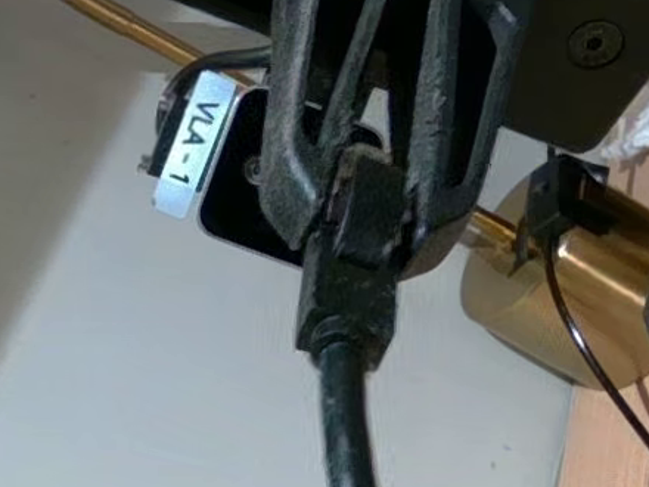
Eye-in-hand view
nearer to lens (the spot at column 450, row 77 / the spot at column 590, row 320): spot at column 450, row 77
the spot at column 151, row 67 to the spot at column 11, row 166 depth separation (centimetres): 9.0
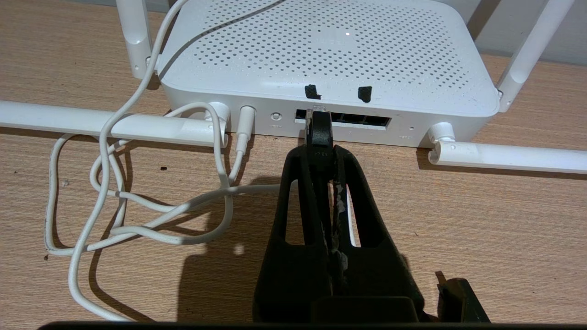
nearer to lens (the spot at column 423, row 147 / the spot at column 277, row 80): spot at column 277, row 80
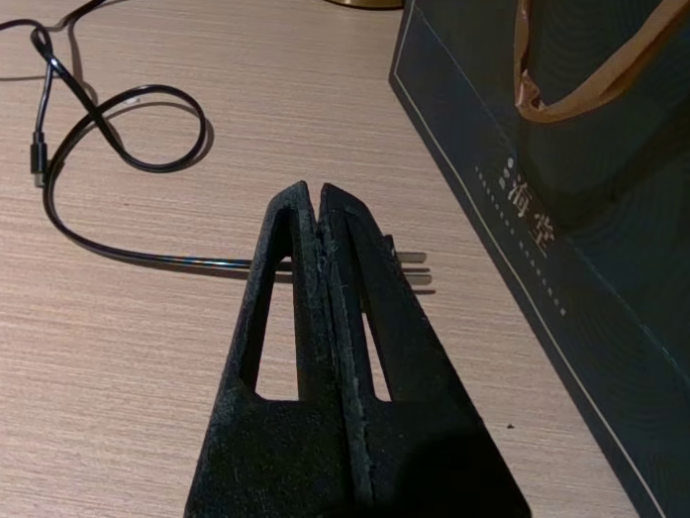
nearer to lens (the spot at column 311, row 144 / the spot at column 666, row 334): spot at column 666, row 334
